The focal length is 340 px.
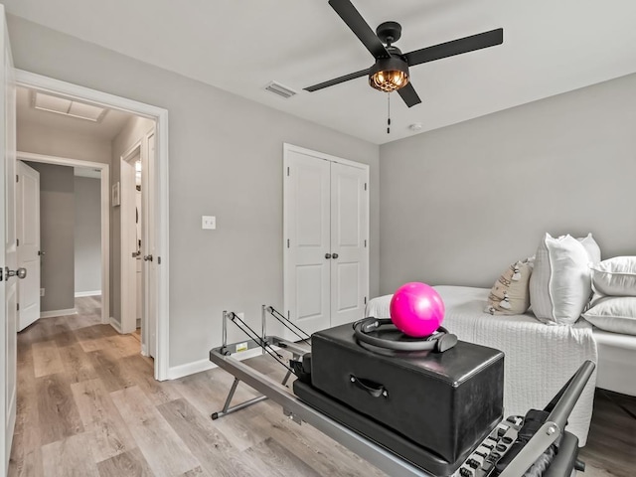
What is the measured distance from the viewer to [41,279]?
489cm

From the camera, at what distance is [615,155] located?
2.81 m

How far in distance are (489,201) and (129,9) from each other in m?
3.44

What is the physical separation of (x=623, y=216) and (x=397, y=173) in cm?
230

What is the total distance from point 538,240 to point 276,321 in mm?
2649

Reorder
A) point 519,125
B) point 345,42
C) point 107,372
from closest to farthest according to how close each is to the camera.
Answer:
point 345,42 < point 107,372 < point 519,125

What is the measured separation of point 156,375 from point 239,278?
1.01m

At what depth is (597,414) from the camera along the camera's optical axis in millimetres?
2102

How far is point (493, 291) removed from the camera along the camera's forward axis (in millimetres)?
2225

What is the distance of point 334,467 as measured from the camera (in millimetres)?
1641

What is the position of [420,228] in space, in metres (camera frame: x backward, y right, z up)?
(-4.16, 1.26, 0.13)

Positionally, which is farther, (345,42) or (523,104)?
(523,104)

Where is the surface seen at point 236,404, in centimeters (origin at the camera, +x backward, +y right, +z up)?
(-225, -54, -110)

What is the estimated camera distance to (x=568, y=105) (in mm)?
3039

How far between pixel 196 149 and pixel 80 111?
173 centimetres

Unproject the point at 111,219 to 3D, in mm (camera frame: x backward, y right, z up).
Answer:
(-4402, -2679, 252)

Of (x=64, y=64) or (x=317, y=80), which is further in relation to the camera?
(x=317, y=80)

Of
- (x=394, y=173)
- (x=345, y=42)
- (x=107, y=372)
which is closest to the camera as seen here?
(x=345, y=42)

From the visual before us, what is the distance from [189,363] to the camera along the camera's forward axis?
2.80 metres

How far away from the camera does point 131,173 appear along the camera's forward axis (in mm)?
4066

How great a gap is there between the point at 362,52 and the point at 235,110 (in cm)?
130

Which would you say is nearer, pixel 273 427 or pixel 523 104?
pixel 273 427

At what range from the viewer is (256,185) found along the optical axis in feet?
10.7
